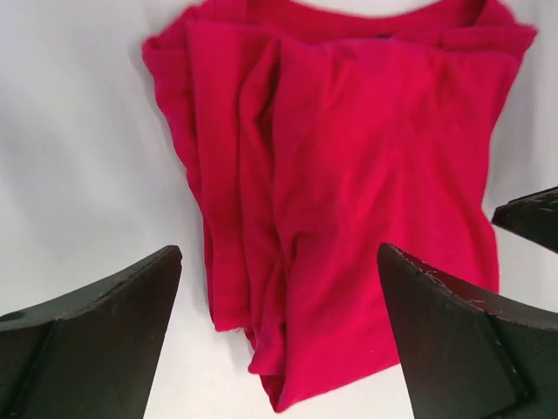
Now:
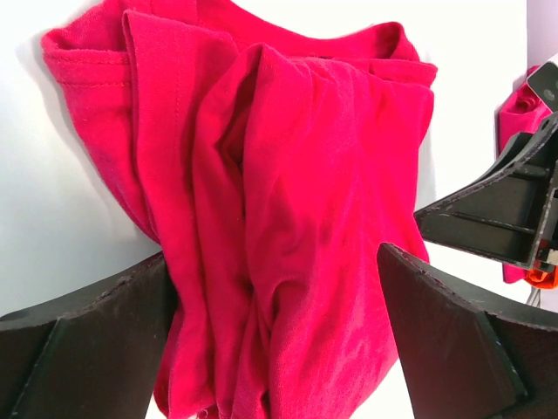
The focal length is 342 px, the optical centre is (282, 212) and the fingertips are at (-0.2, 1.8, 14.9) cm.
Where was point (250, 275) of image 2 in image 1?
[276, 227]
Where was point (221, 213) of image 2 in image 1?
[256, 174]
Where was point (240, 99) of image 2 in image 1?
[272, 82]
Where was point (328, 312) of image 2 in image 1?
[348, 268]
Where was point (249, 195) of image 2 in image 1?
[276, 162]
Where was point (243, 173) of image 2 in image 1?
[273, 143]
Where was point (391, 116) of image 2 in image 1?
[454, 88]
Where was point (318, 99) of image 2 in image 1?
[339, 80]
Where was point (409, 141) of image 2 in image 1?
[476, 114]
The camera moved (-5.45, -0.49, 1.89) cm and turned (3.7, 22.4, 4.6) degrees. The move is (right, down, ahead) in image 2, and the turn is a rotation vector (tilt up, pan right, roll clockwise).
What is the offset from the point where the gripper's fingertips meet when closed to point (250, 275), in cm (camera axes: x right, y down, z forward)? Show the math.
Same point in image 1: (276, 227)
Lens distortion: small
With the camera's turn undone = (276, 227) rotated by (-3.7, -22.4, -4.6) degrees = (136, 258)
Disparity in x = 136 - 250 = -114 px
Pixels from centre = 136 - 282 = -146 px
Depth = (focal length × move right - pixels from centre × move ahead) / disparity = (342 × (-5.45) - (-146) × 1.89) / (-114) = (-1863.9 - (-275.94)) / (-114) = -1587.96 / (-114) = 13.9 cm
Right of the camera = (x - centre x) × depth / focal length = (250 - 282) × 13.9 / 342 = -1.3 cm
Down from the camera = (y - centre y) × depth / focal length = (275 - 212) × 13.9 / 342 = 2.6 cm
From the fingertips = (right, down, depth) - fingertips = (-1.3, 2.6, 13.9) - (-0.2, 1.8, 14.9) = (-1.1, 0.8, -1.0) cm
Between the fingers? yes
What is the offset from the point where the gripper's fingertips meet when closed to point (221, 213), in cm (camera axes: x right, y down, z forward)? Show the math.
Same point in image 1: (256, 174)
Lens distortion: small
With the camera's turn undone = (256, 174) rotated by (-3.7, -22.4, -4.6) degrees = (108, 202)
Disparity in x = 108 - 221 = -113 px
Pixels from centre = 108 - 282 = -174 px
Depth = (focal length × move right - pixels from centre × move ahead) / disparity = (342 × (-5.45) - (-174) × 1.89) / (-113) = (-1863.9 - (-328.86)) / (-113) = -1535.04 / (-113) = 13.6 cm
Right of the camera = (x - centre x) × depth / focal length = (221 - 282) × 13.6 / 342 = -2.4 cm
Down from the camera = (y - centre y) × depth / focal length = (213 - 212) × 13.6 / 342 = 0.0 cm
From the fingertips = (right, down, depth) - fingertips = (-2.4, 0.0, 13.6) - (-0.2, 1.8, 14.9) = (-2.2, -1.8, -1.3) cm
Between the fingers? no
